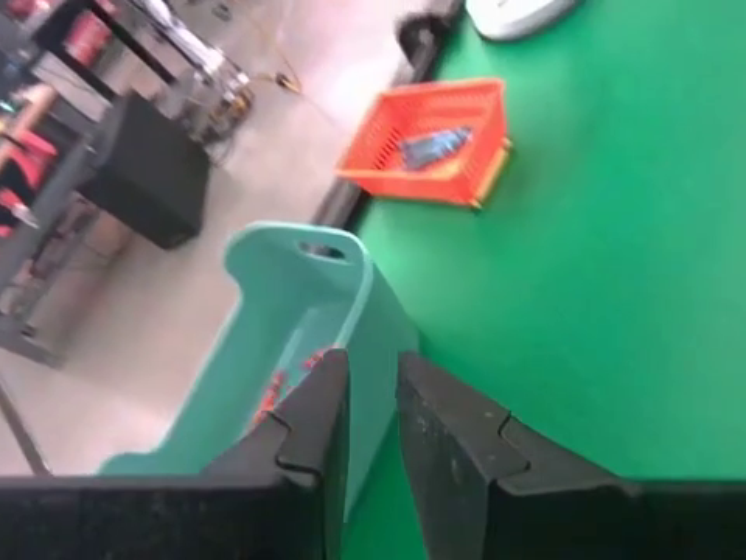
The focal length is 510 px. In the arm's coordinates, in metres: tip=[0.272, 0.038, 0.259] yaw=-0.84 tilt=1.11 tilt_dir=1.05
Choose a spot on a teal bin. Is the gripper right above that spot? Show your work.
Teal bin: at (317, 304)
Spot straight below the gripper: below the image
Offset right in the image ≈ -0.184 m
Offset up in the image ≈ 0.241 m
Image right, in the arm's axes = (cos(yaw), sin(yaw)) = (cos(-0.84), sin(-0.84)) = (0.667, -0.745)
Image up, in the arm's axes = (-sin(yaw), cos(yaw)) = (0.745, 0.667)
Move = offset right · image right + offset up · image up = -0.184 · (0.667, -0.745) + 0.241 · (0.745, 0.667) = (0.057, 0.298) m
New position = tip + move = (0.272, 0.038) + (0.057, 0.298) = (0.329, 0.336) m
Length of the move = √(0.057² + 0.298²) = 0.303 m
Lined up (within 0.02 m)? 0.303 ≥ 0.02, so no
